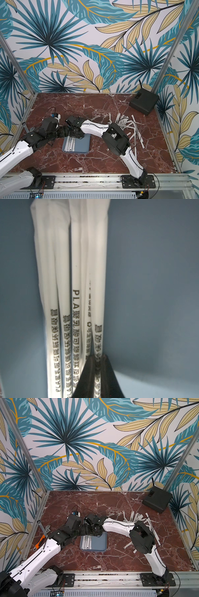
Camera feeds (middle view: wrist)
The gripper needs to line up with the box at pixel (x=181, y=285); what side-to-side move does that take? Right 5.3 centimeters.
